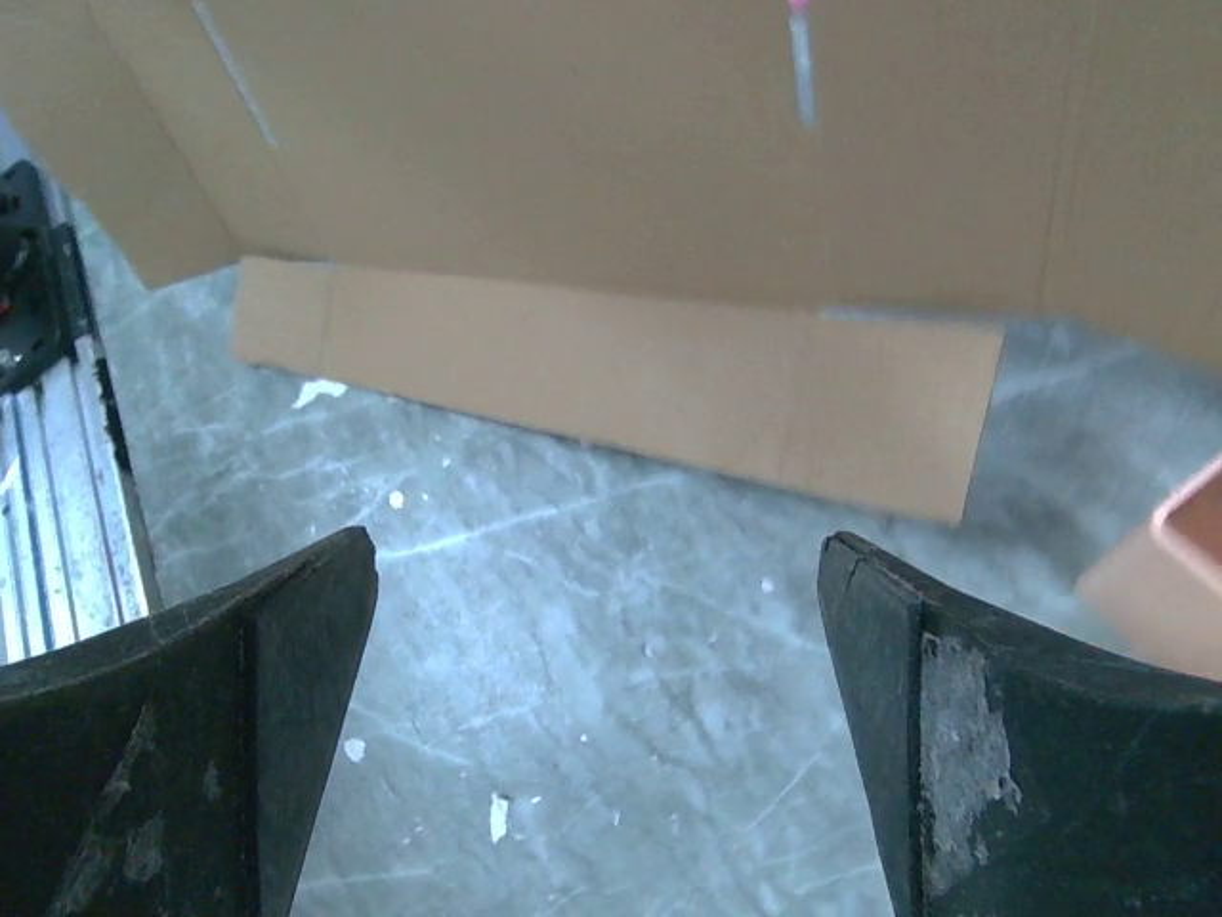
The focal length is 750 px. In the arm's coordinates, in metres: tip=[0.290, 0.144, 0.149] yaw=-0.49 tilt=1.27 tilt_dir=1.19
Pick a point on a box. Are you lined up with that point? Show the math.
Box: at (548, 214)
Spot straight below the gripper: (741, 630)
Offset right in the image ≈ -0.053 m
Offset up in the image ≈ 0.148 m
Image right, in the arm's axes = (cos(yaw), sin(yaw)) = (cos(-0.49), sin(-0.49)) = (0.882, -0.471)
Image up, in the arm's axes = (-sin(yaw), cos(yaw)) = (0.471, 0.882)
Move = offset right * image right + offset up * image up = -0.053 * (0.882, -0.471) + 0.148 * (0.471, 0.882) = (0.023, 0.155) m
New position = tip + move = (0.290, 0.144) + (0.023, 0.155) = (0.313, 0.299) m
Length of the move = sqrt(0.023^2 + 0.155^2) = 0.157 m
Lined up (within 0.02 m)? 0.157 >= 0.02, so no
